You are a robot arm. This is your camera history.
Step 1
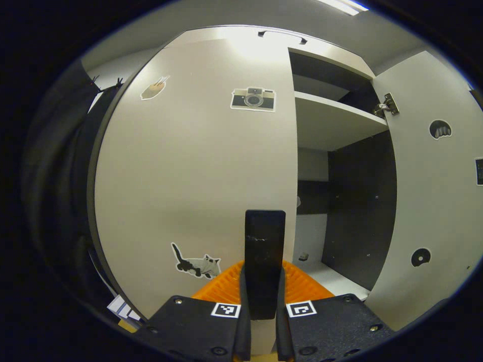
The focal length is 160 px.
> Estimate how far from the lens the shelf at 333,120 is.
Somewhere near 25.8 cm.
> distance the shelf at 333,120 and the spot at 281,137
Roughly 18.5 cm.
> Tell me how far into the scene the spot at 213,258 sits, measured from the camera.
I'd estimate 14.6 cm.
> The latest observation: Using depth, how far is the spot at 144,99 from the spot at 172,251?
Just about 22.1 cm.
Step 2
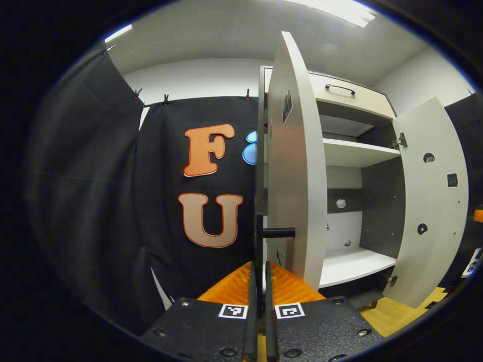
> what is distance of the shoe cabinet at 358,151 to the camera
Somewhere near 39.5 cm.
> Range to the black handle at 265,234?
11.5 cm from the camera.
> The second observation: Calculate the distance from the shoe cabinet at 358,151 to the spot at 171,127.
93.3 cm or so.
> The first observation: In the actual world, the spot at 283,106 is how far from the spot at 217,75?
Estimated: 10.4 cm.
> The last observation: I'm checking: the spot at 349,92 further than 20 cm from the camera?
Yes.
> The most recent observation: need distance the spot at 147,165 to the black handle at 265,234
About 85.9 cm apart.
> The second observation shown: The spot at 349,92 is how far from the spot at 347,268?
Best guess: 71.5 cm.
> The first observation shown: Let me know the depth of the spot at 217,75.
17.2 cm or so.
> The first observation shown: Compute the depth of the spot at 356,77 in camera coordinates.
The camera is 24.1 cm from the spot at 356,77.
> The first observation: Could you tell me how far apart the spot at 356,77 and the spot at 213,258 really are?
Roughly 50.3 cm in a straight line.
